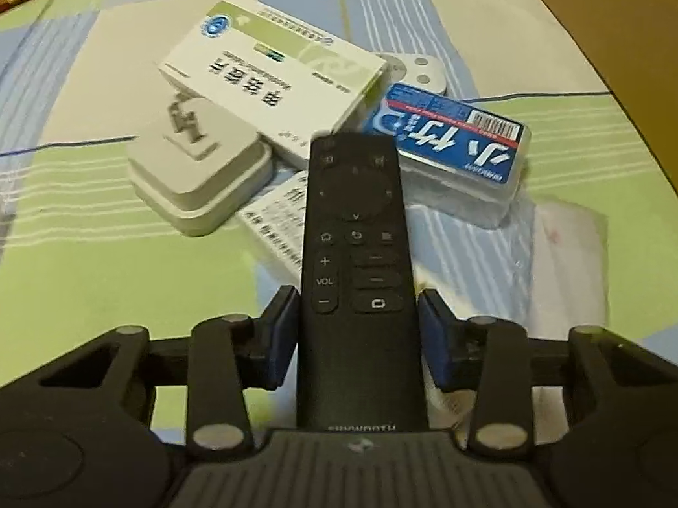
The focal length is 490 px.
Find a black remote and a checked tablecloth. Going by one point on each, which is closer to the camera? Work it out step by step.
Black remote: pixel (356, 260), depth ≈ 16.1 cm
Checked tablecloth: pixel (68, 247), depth ≈ 21.6 cm
Comparison: 16.1 < 21.6
Closer: black remote
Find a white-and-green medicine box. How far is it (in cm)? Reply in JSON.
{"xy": [275, 74], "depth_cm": 25.3}
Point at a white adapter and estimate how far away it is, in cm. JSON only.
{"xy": [199, 170], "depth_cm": 22.0}
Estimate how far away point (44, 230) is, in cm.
22.0
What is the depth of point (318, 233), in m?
0.169
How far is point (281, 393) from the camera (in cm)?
17.6
